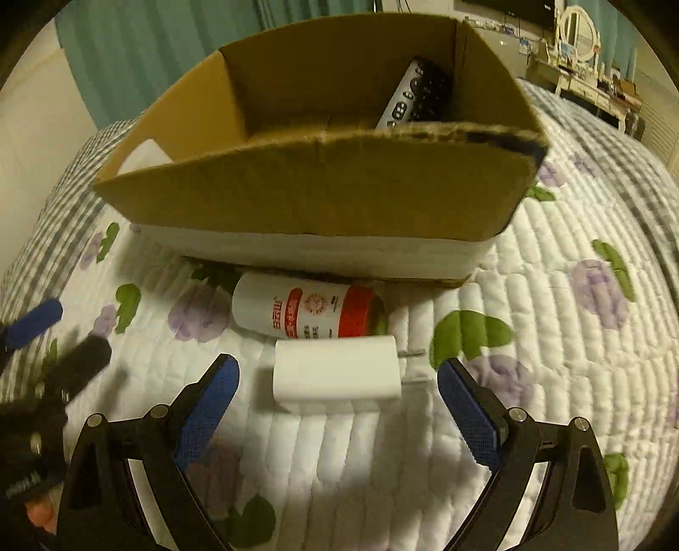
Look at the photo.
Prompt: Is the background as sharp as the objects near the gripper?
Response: No, the background looks softer and less detailed.

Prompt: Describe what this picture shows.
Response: A gripper with blue pads is open around a white block on a quilted cover printed with purple flowers and green leaves. Behind the block are a white and red bottle lying on its side and an open cardboard box with a remote in it. Green curtains and a dressing table with a mirror are in the background.

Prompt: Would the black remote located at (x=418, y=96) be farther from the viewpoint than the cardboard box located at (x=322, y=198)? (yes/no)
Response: yes

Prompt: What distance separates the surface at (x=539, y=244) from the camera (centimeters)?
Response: 12.6

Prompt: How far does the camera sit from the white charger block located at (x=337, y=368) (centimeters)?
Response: 9.4

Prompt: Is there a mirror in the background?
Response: Yes, there is an oval mirror at the top right.

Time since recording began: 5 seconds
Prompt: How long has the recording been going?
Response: 5 seconds

